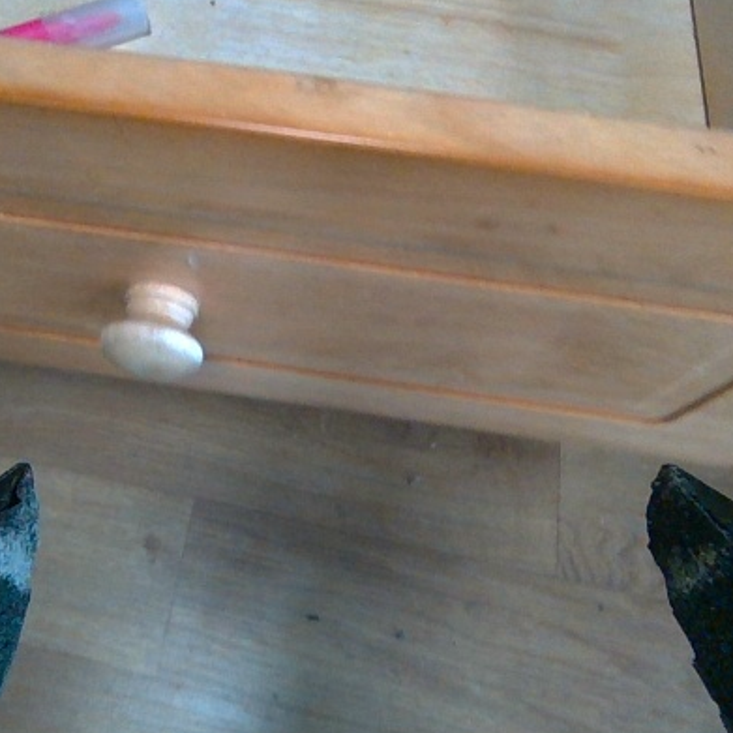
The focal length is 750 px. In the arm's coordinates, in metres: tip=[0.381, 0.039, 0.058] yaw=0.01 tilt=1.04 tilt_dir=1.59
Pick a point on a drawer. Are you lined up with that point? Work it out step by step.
Drawer: at (229, 139)
Spot straight below the gripper: (278, 677)
Error right in the picture ≈ -0.015 m
Error up in the picture ≈ 0.057 m
Picture right, in the arm's axes = (cos(yaw), sin(yaw)) = (cos(0.01), sin(0.01)) = (1.000, 0.010)
Picture up, in the arm's axes = (-sin(yaw), cos(yaw)) = (-0.010, 1.000)
Move = error right · picture right + error up · picture up = -0.015 · (1.000, 0.010) + 0.057 · (-0.010, 1.000) = (-0.016, 0.057) m
New position = tip + move = (0.381, 0.039) + (-0.016, 0.057) = (0.365, 0.096) m
Length of the move = √((-0.016)² + 0.057²) = 0.059 m
Lined up (within 0.02 m)? 0.059 ≥ 0.02, so no
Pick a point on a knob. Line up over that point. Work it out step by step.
Knob: at (152, 332)
Spot straight below the gripper: (278, 677)
Error right in the picture ≈ -0.034 m
Error up in the picture ≈ 0.050 m
Picture right, in the arm's axes = (cos(yaw), sin(yaw)) = (cos(0.01), sin(0.01)) = (1.000, 0.010)
Picture up, in the arm's axes = (-sin(yaw), cos(yaw)) = (-0.010, 1.000)
Move = error right · picture right + error up · picture up = -0.034 · (1.000, 0.010) + 0.050 · (-0.010, 1.000) = (-0.035, 0.050) m
New position = tip + move = (0.381, 0.039) + (-0.035, 0.050) = (0.346, 0.089) m
Length of the move = √((-0.035)² + 0.050²) = 0.061 m
Lined up before moving (within 0.02 m)? 0.061 ≥ 0.02, so no
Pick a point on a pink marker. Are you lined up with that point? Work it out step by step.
Pink marker: at (70, 25)
Spot straight below the gripper: (278, 677)
Error right in the picture ≈ -0.079 m
Error up in the picture ≈ 0.182 m
Picture right, in the arm's axes = (cos(yaw), sin(yaw)) = (cos(0.01), sin(0.01)) = (1.000, 0.010)
Picture up, in the arm's axes = (-sin(yaw), cos(yaw)) = (-0.010, 1.000)
Move = error right · picture right + error up · picture up = -0.079 · (1.000, 0.010) + 0.182 · (-0.010, 1.000) = (-0.081, 0.181) m
New position = tip + move = (0.381, 0.039) + (-0.081, 0.181) = (0.300, 0.220) m
Length of the move = √((-0.081)² + 0.181²) = 0.198 m
Lined up (within 0.02 m)? 0.198 ≥ 0.02, so no
